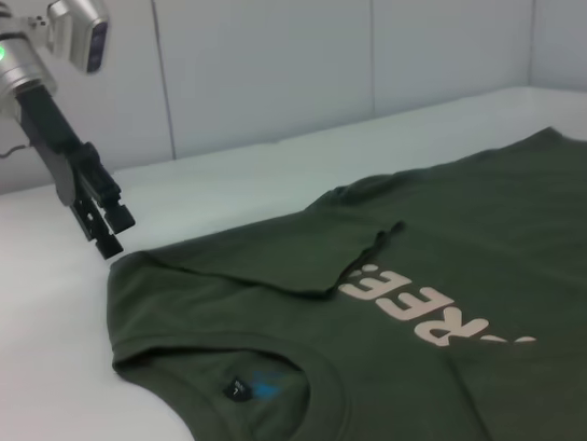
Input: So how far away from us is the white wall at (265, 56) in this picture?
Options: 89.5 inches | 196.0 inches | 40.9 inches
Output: 40.9 inches
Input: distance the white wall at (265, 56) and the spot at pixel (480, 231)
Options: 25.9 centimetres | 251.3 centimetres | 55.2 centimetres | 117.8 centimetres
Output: 55.2 centimetres
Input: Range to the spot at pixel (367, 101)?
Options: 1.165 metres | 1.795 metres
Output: 1.165 metres
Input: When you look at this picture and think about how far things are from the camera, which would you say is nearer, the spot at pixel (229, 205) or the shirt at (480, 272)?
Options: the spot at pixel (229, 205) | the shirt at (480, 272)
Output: the shirt at (480, 272)
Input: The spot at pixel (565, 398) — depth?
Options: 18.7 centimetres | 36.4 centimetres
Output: 36.4 centimetres
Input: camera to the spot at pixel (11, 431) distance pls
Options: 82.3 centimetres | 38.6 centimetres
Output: 38.6 centimetres
